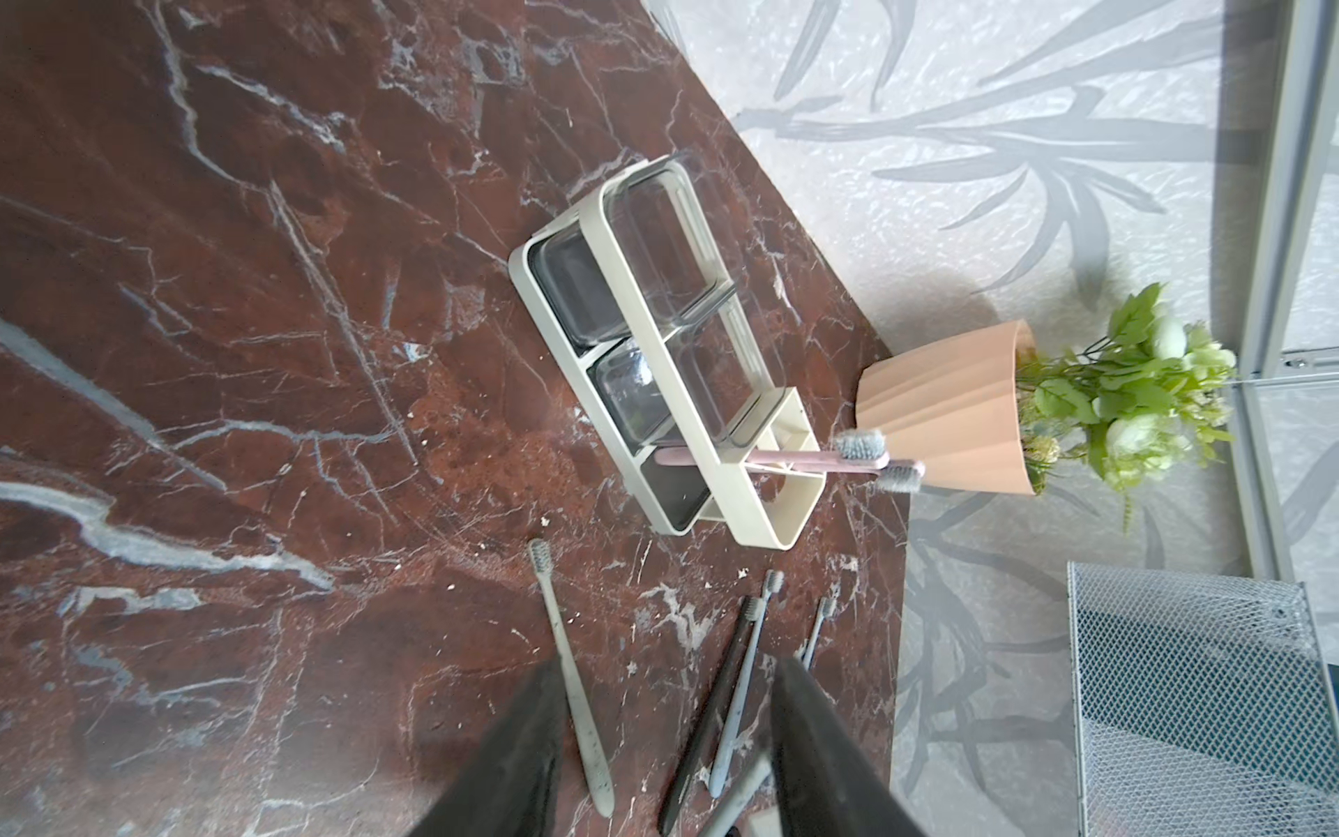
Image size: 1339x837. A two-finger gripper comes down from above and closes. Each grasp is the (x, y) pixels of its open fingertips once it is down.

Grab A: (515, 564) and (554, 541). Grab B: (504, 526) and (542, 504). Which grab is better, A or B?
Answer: A

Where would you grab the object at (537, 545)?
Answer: [[538, 523], [555, 670]]

